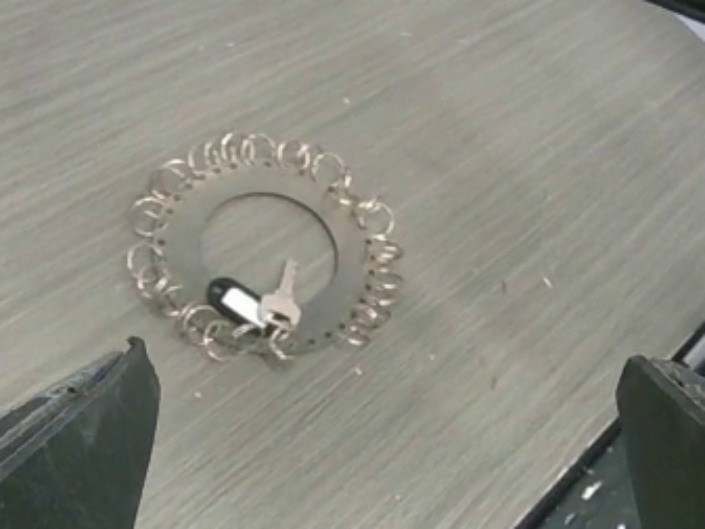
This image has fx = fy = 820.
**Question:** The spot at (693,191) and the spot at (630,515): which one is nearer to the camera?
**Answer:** the spot at (630,515)

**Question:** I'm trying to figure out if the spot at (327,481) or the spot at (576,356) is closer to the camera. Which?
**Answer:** the spot at (327,481)

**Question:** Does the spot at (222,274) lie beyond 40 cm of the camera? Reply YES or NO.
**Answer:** YES

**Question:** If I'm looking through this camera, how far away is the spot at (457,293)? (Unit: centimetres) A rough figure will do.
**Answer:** 54 cm

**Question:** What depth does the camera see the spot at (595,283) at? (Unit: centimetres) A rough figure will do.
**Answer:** 57 cm

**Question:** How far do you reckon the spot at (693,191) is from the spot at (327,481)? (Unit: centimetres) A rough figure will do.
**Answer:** 40 cm

